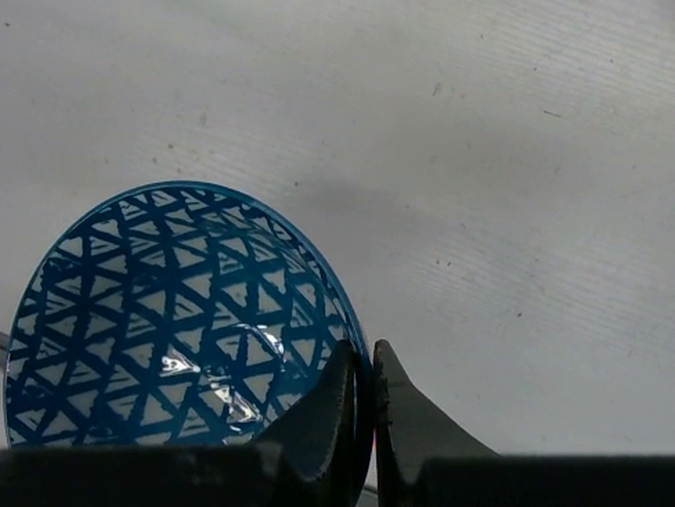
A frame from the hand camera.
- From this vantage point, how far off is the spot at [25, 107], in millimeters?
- 380 mm
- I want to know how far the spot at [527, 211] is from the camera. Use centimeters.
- 30.2 cm
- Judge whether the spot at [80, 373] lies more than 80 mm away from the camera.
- Yes
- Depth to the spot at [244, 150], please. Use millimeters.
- 342 mm
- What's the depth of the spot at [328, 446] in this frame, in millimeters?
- 80 mm
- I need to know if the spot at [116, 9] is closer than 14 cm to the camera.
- No
